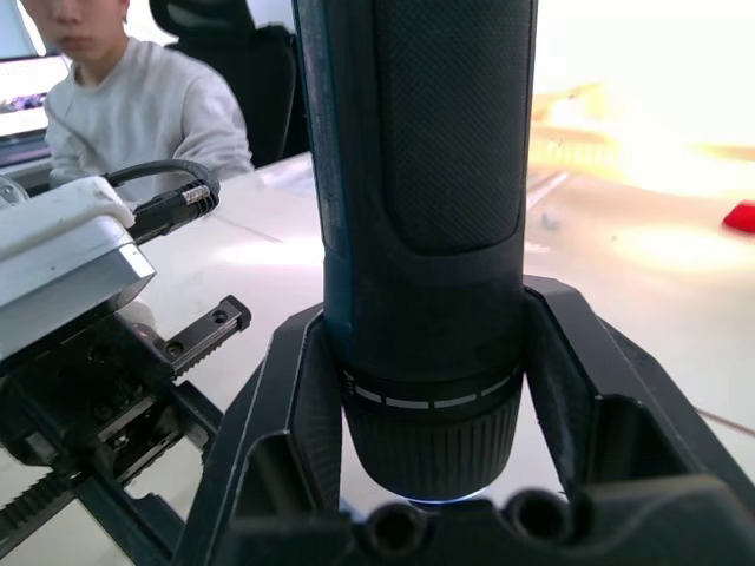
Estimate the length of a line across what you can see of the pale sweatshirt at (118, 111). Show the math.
Actual size ~ 38.0 cm
Opposite edges: (47, 114), (238, 107)
Size in pixels = sqrt((238 - 47)**2 + (114 - 107)**2) = 191 px
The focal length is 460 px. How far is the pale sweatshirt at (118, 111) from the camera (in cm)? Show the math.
Depth = focal length * actual size / size in pixels = 460 * 38.0 / 191 = 91.5 cm
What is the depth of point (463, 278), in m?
0.070
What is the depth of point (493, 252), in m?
0.071
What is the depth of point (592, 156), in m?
0.577
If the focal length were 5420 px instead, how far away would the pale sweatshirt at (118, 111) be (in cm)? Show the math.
Depth = focal length * actual size / size in pixels = 5420 * 38.0 / 191 = 1078.3 cm
